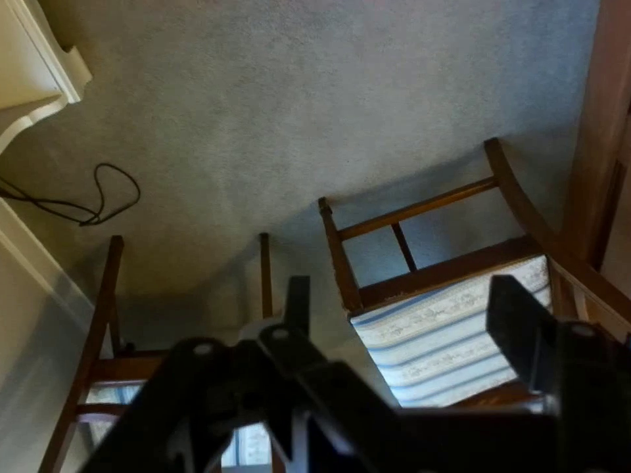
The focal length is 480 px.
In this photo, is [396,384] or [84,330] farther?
[84,330]

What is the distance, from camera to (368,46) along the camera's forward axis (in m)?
1.06

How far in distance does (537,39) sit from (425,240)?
1.979 feet

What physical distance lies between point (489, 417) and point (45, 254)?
4.665 ft

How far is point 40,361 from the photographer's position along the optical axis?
1206 mm

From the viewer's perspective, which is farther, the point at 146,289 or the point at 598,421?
the point at 146,289

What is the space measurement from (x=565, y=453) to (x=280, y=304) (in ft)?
4.91

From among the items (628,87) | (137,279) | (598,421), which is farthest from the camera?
(137,279)

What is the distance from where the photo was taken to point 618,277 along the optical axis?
4.300 feet

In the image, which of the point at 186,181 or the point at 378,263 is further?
the point at 378,263

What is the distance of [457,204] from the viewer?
1.37 m

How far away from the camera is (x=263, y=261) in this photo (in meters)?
1.28

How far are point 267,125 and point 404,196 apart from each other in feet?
1.43

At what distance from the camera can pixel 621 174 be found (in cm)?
121.6

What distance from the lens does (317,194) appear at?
128.7cm

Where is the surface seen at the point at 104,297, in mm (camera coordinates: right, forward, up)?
(-500, 1140, -146)

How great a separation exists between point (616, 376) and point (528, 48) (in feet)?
3.90

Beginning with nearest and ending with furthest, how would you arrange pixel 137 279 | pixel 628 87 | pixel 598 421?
1. pixel 598 421
2. pixel 628 87
3. pixel 137 279

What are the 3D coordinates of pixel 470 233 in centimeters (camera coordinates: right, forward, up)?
(46.6, 145.3, 0.9)

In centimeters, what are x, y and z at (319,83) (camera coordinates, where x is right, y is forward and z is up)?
(0.8, 109.5, 34.7)

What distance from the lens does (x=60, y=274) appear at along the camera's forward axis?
1.34 meters

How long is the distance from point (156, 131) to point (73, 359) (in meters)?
0.70

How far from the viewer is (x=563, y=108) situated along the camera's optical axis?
122.0cm
